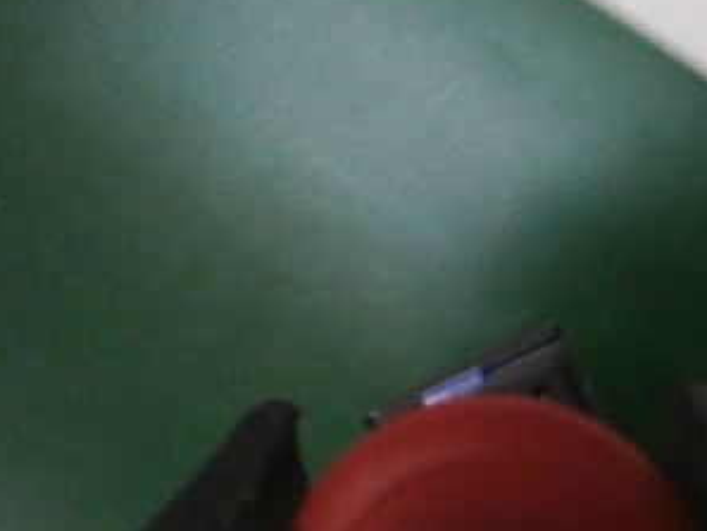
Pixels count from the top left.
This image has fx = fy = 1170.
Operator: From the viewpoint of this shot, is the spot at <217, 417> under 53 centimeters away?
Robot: yes
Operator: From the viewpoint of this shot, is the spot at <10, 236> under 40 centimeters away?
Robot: yes
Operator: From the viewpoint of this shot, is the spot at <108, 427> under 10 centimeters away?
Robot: no
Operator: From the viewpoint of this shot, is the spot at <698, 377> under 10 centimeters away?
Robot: no
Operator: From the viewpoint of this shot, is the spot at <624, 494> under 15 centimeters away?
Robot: yes
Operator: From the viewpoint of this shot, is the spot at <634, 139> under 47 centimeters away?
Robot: yes
